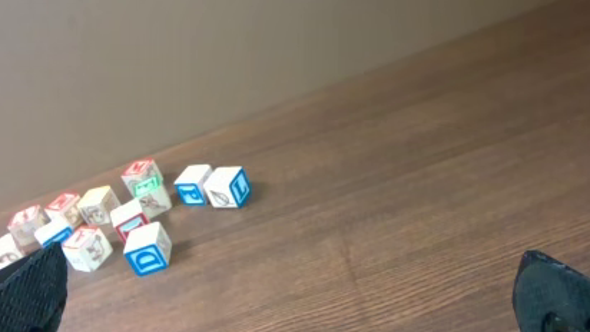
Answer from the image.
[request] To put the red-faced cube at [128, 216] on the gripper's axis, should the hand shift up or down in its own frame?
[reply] Down.
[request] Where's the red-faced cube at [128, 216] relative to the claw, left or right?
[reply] Left.
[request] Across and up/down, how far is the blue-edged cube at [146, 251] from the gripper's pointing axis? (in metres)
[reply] 0.127 metres to the left and 0.214 metres down.
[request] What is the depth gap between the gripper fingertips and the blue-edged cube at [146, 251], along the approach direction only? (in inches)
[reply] 9.4 inches.
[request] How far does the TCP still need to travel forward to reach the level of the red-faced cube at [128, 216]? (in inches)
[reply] 11.4 inches.
